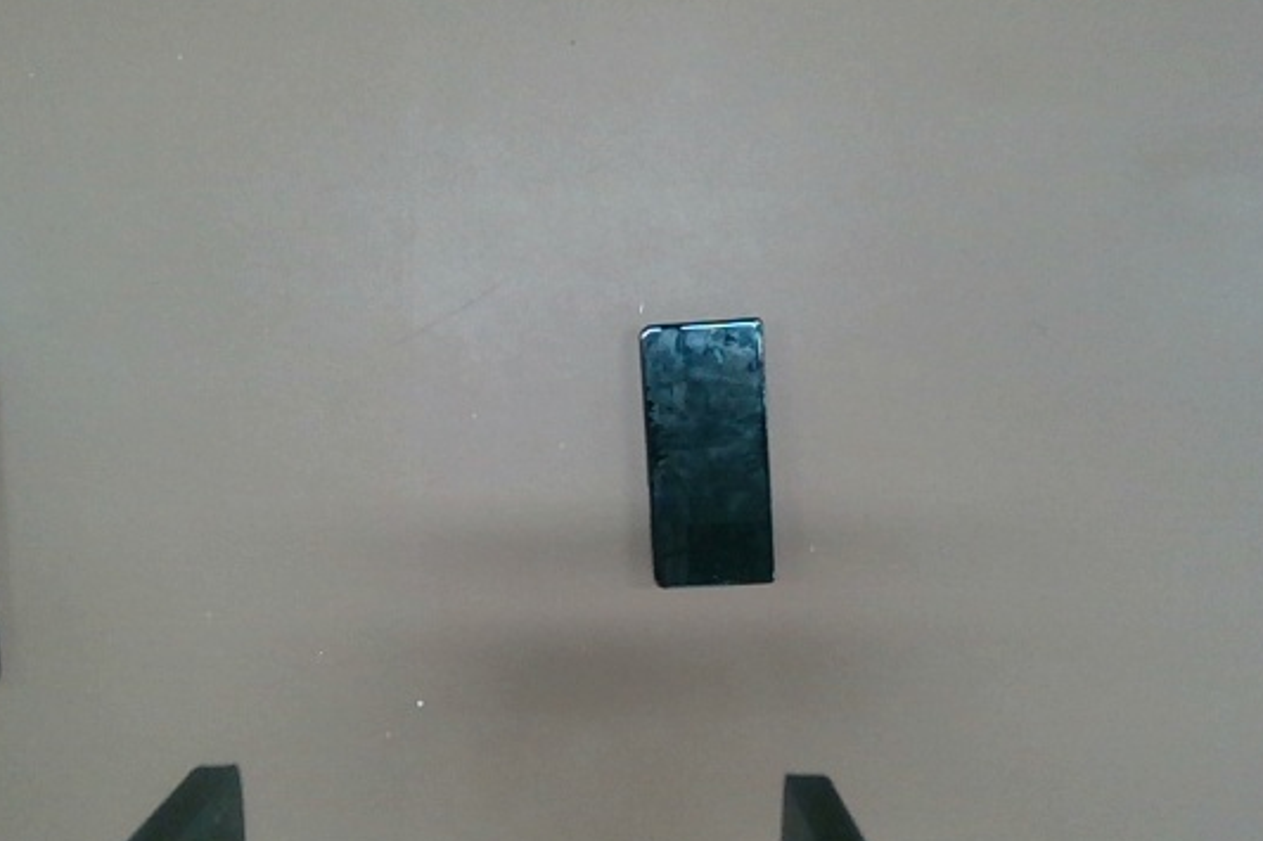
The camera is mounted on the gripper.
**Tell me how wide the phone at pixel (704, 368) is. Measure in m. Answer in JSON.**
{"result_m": 0.069}

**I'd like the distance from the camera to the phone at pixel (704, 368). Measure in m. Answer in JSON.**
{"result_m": 0.532}

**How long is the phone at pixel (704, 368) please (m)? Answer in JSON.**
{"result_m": 0.153}

